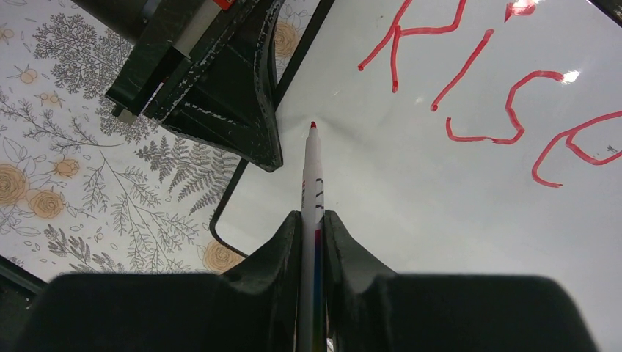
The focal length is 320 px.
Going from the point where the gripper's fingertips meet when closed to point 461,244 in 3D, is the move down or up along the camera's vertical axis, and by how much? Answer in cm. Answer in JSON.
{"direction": "down", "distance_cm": 2.7}

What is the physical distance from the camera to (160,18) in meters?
0.119

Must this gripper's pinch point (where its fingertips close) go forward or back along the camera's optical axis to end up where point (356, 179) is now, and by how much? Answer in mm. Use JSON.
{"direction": "forward", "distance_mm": 57}

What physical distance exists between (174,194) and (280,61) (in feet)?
0.582

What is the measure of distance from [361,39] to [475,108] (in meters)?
0.065

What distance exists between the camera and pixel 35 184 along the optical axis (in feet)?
0.984

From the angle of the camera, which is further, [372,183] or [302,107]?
[372,183]

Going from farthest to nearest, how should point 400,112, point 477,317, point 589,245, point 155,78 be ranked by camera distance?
point 589,245 > point 400,112 > point 155,78 > point 477,317

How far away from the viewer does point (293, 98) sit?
0.178 metres

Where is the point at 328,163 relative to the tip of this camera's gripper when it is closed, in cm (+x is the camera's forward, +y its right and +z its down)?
(5.4, 1.0, -2.8)

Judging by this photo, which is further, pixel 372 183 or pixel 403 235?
pixel 403 235

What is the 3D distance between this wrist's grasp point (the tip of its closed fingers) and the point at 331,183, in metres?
0.068

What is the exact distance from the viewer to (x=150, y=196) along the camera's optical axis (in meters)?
0.316

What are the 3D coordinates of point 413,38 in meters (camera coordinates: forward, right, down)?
(0.142, 0.045, -0.064)

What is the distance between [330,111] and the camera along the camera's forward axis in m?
0.178

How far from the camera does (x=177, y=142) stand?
321 mm

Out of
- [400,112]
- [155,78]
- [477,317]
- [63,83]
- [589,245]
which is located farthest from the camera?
[63,83]

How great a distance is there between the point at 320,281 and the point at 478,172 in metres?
0.121

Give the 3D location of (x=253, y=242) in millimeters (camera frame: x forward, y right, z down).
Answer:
(284, -54, 56)

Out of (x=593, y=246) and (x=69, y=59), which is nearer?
(x=593, y=246)

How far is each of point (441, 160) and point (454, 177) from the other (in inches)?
0.57

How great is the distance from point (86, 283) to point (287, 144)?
17.2 centimetres

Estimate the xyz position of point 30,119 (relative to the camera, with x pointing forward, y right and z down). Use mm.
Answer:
(300, -271, -57)

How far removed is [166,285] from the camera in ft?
0.110

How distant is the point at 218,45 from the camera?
0.433 ft

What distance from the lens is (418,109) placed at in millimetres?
164
